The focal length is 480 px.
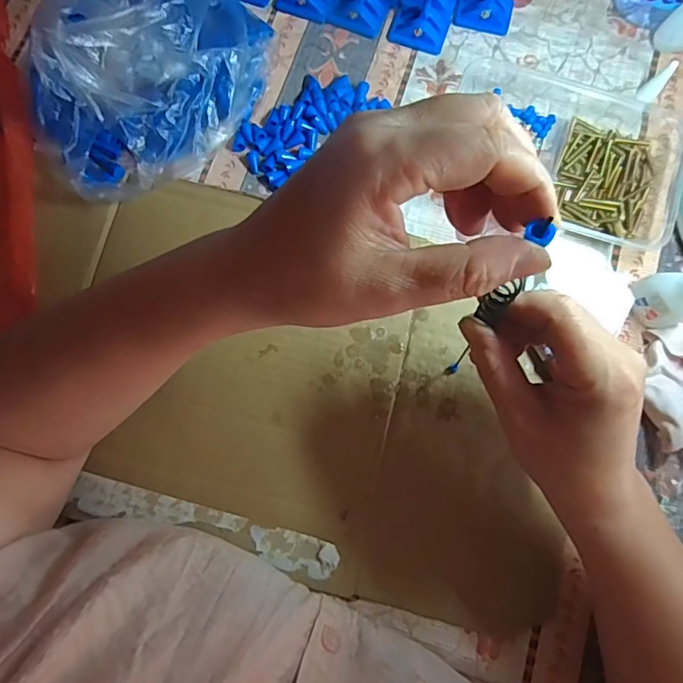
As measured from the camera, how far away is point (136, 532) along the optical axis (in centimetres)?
28.6

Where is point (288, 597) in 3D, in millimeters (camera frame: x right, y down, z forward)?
(-30, 140, 269)

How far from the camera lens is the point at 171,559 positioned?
0.253m

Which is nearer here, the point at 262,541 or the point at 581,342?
the point at 581,342

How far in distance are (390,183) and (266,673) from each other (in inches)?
9.04

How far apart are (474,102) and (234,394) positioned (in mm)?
236

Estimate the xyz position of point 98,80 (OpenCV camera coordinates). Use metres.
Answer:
(-0.159, -0.171, 0.298)

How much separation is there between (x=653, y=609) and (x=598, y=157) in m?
0.297

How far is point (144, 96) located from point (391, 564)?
1.180 feet

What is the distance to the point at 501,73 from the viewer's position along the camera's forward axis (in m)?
0.395

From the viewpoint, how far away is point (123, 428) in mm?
314

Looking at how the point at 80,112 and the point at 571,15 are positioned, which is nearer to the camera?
the point at 80,112

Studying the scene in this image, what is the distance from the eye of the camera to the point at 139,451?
318 mm

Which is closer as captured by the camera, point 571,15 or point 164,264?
point 164,264

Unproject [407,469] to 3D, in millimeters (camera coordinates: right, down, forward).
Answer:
(43, 86, 334)

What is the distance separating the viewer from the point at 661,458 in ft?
1.120

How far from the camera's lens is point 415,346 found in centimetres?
34.6

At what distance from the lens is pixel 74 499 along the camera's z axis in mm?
320

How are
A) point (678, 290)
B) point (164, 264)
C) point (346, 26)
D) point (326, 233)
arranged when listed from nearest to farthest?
point (326, 233)
point (164, 264)
point (678, 290)
point (346, 26)

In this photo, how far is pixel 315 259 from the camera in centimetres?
16.3

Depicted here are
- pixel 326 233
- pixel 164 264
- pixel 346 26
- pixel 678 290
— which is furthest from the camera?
pixel 346 26

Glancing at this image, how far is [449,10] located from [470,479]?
375mm

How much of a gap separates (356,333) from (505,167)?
20.4cm
